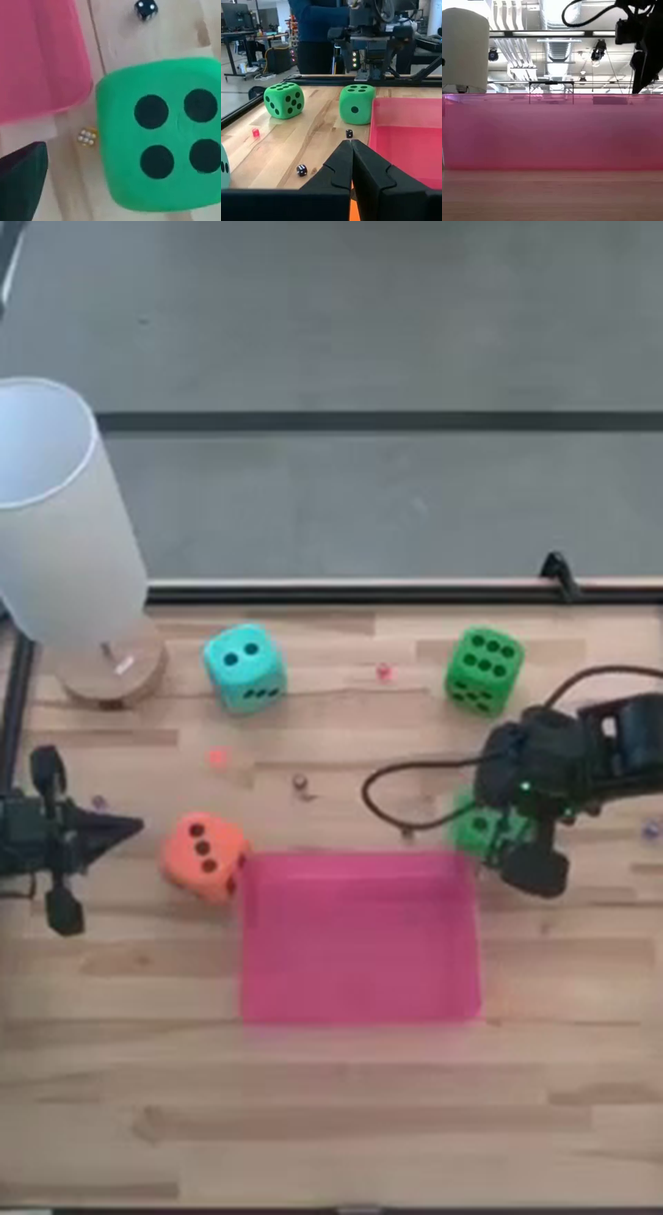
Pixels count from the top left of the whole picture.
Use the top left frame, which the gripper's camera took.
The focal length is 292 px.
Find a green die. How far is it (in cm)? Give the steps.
Location: (169, 134)
Endpoints: (165, 59), (183, 210)
Apparent span = √((183 - 165)² + (210 - 59)²) = 152 px
Actual span ≈ 7.8 cm
Distance from the camera = focal length × actual span / apparent span = 292 × 7.8 / 152 = 15.0 cm
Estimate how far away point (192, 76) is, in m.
0.150
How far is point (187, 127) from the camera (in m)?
0.147
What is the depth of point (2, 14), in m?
0.226
